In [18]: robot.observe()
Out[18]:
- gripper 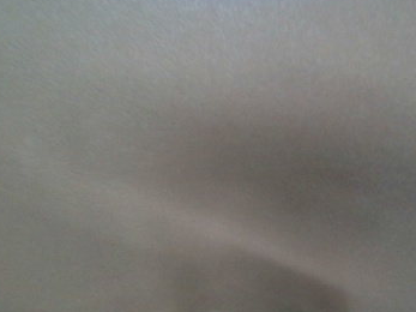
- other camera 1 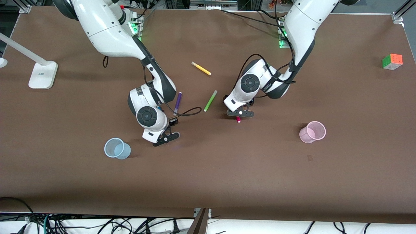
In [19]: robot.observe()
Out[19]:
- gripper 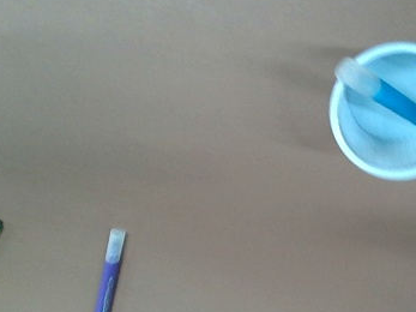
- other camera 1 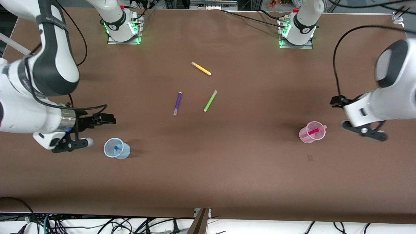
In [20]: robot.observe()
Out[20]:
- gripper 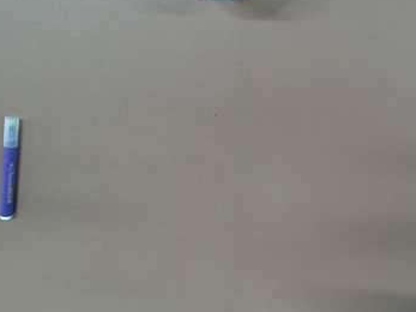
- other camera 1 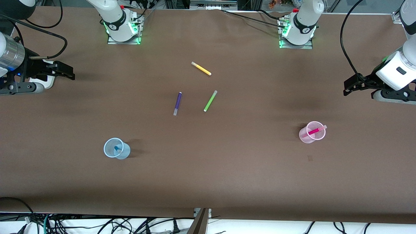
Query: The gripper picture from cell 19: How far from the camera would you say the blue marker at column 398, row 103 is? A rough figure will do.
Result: Measured from the camera, the blue marker at column 398, row 103 is 311 mm away.
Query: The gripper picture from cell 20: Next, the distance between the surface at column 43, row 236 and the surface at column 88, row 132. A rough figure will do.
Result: Measured point to point, the surface at column 43, row 236 and the surface at column 88, row 132 are 153 mm apart.
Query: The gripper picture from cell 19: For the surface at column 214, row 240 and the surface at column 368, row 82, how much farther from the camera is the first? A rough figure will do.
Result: The additional distance from the camera to the surface at column 214, row 240, beyond the surface at column 368, row 82, is 182 mm.
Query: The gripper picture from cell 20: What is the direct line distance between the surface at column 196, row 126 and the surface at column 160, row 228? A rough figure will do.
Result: Straight-line distance, the surface at column 196, row 126 to the surface at column 160, row 228: 139 mm.
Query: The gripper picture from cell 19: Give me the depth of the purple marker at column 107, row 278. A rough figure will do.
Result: The purple marker at column 107, row 278 is at a depth of 524 mm.
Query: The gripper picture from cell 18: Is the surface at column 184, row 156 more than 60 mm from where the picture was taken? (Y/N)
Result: Y.
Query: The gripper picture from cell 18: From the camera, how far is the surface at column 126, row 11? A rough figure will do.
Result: The distance between the lens and the surface at column 126, row 11 is 130 mm.
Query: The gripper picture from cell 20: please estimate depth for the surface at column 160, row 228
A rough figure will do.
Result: The depth of the surface at column 160, row 228 is 592 mm.
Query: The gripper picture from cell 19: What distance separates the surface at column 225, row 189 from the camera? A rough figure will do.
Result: The estimated depth of the surface at column 225, row 189 from the camera is 455 mm.
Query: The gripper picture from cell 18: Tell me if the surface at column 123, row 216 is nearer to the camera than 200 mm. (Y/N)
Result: Y.
